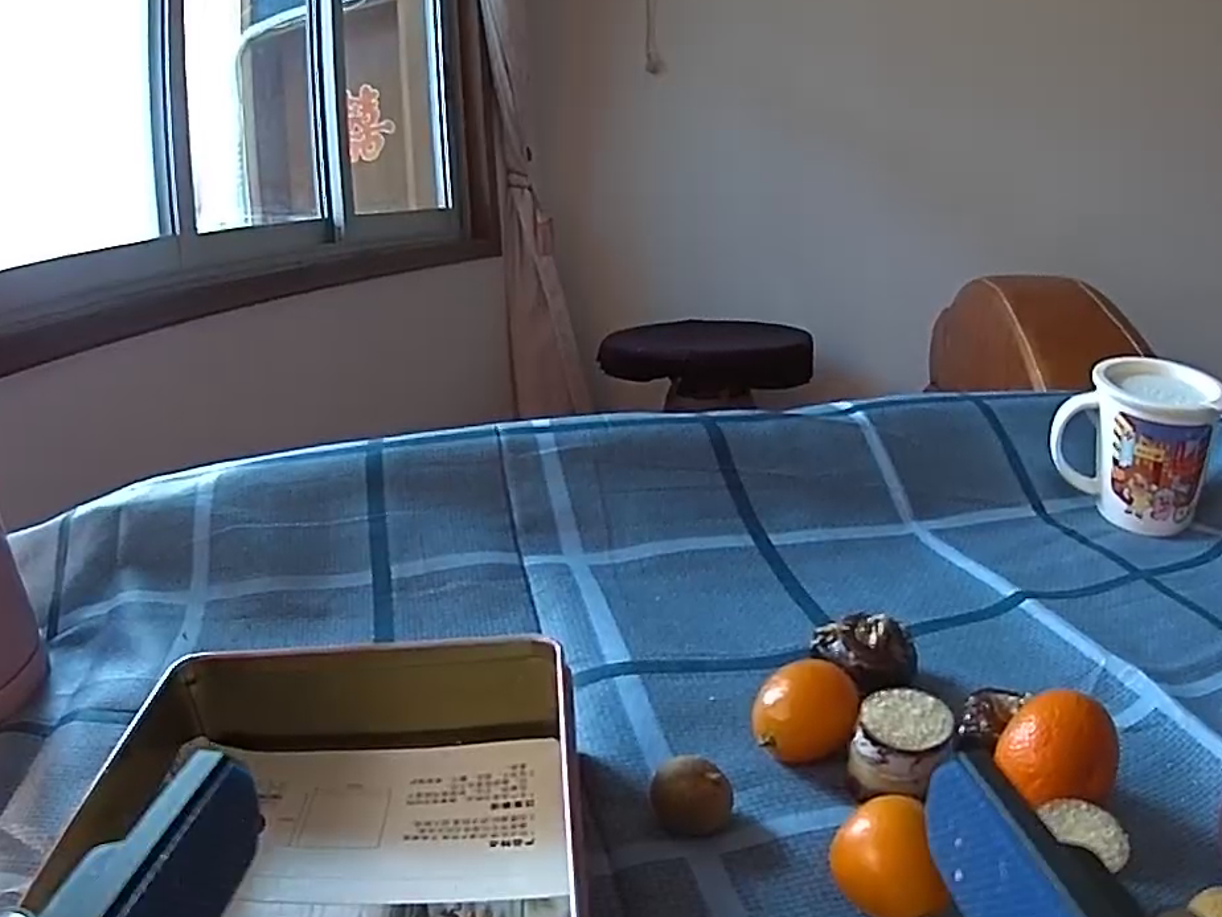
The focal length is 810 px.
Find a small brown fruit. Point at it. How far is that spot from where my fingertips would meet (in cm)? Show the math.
Where the fingertips would meet: at (587, 738), depth: about 13.1 cm
Small brown fruit: at (689, 794), depth: about 24.6 cm
Forward = object depth - fingertip depth = 24.6 - 13.1 = 11.5 cm
Right of the fingertips: about 3.2 cm
Down from the fingertips: about 5.0 cm
Distance = sqrt(forward^2 + right^2 + down^2) = sqrt(11.5^2 + 3.2^2 + 5.0^2) = 12.9 cm
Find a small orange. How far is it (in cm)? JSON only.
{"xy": [807, 705], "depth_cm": 27.4}
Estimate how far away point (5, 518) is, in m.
0.972
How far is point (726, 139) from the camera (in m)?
2.348
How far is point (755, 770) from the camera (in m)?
0.277
